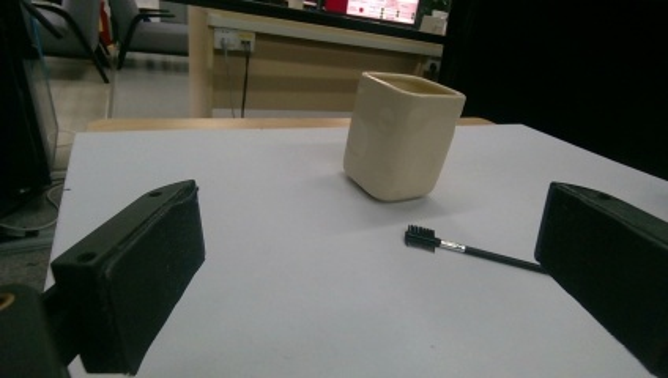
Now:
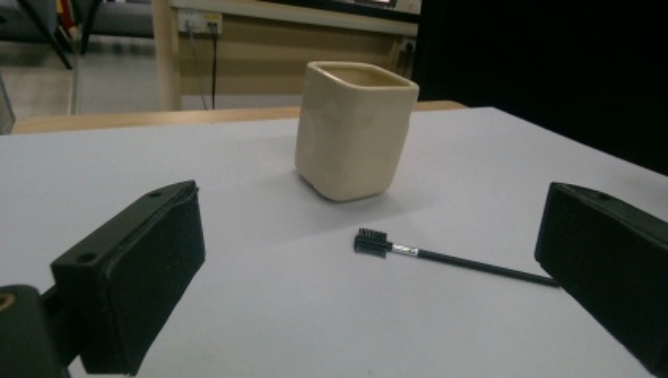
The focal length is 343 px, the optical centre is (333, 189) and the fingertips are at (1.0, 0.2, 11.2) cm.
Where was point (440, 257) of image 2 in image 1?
[485, 254]
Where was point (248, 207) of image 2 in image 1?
[302, 203]
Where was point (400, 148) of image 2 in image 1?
[446, 153]
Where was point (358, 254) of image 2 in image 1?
[408, 248]
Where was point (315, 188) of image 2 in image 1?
[364, 188]
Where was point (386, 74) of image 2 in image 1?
[432, 85]
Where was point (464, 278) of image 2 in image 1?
[509, 274]
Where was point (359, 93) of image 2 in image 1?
[414, 99]
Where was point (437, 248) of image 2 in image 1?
[481, 245]
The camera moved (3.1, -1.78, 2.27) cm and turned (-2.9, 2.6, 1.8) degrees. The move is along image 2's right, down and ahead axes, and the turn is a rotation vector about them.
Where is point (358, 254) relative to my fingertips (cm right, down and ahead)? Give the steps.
Same point in image 1: (408, 248)
Lens distortion: small
Without the rotation = (408, 248) rotated by (2.9, -2.6, -1.8) degrees = (393, 228)
Disparity in x = 393 - 358 = 35 px
Pixels from centre = 393 - 333 = 60 px
Depth = (focal length * move right - pixels from centre * move ahead) / disparity = (343 * 3.1 - 60 * 2.27) / 35 = (1063.3 - 136.2) / 35 = 927.1 / 35 = 26.5 cm
Right of the camera = (x - centre x) * depth / focal length = (358 - 333) * 26.5 / 343 = 1.9 cm
Down from the camera = (y - centre y) * depth / focal length = (254 - 189) * 26.5 / 343 = 5.0 cm
Offset = (right, down, depth) - fingertips = (1.9, 5.0, 26.5) - (1.0, 0.2, 11.2) = (0.9, 4.8, 15.3) cm
Between the fingers? no
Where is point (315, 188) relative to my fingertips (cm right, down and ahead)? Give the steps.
Same point in image 1: (364, 188)
Lens distortion: small
Without the rotation = (364, 188) rotated by (2.9, -2.6, -1.8) degrees = (348, 170)
Disparity in x = 348 - 315 = 33 px
Pixels from centre = 348 - 333 = 15 px
Depth = (focal length * move right - pixels from centre * move ahead) / disparity = (343 * 3.1 - 15 * 2.27) / 33 = (1063.3 - 34.05) / 33 = 1029.25 / 33 = 31.2 cm
Right of the camera = (x - centre x) * depth / focal length = (315 - 333) * 31.2 / 343 = -1.6 cm
Down from the camera = (y - centre y) * depth / focal length = (188 - 189) * 31.2 / 343 = -0.1 cm
Offset = (right, down, depth) - fingertips = (-1.6, -0.1, 31.2) - (1.0, 0.2, 11.2) = (-2.6, -0.3, 20.0) cm
Between the fingers? no
